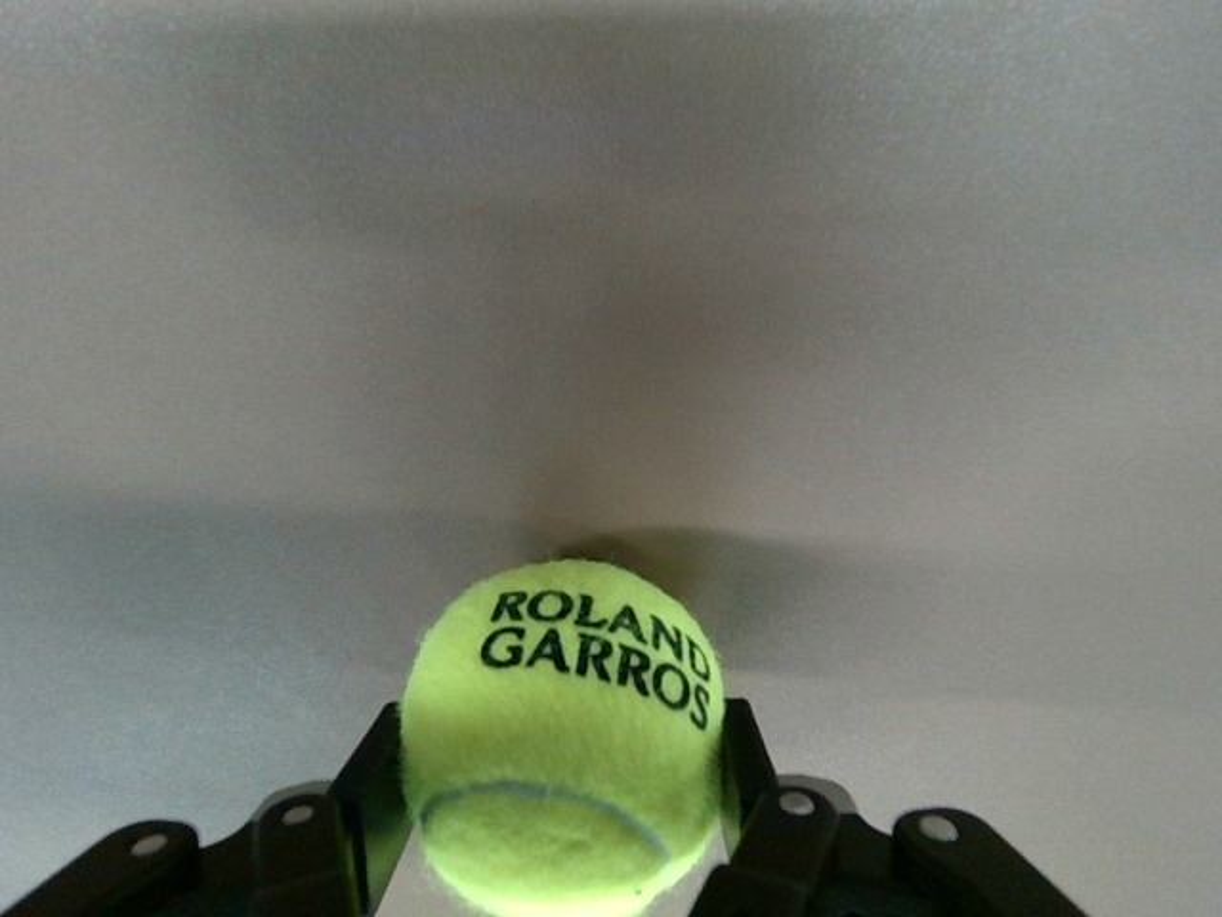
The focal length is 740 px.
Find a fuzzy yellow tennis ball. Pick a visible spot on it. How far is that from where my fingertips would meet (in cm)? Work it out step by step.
Where the fingertips would meet: pixel (566, 730), depth ≈ 16.4 cm
Fuzzy yellow tennis ball: pixel (562, 707), depth ≈ 11.7 cm
Ahead = object depth − fingertip depth = 11.7 − 16.4 = -4.7 cm
Right of the fingertips ≈ 0.2 cm
Down from the fingertips ≈ -2.1 cm
Total distance = √(ahead² + right² + down²) = √((-4.7)² + 0.2² + (-2.1)²) = 5.2 cm
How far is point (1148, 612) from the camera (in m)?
0.154
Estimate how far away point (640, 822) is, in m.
0.118
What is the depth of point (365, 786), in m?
0.122
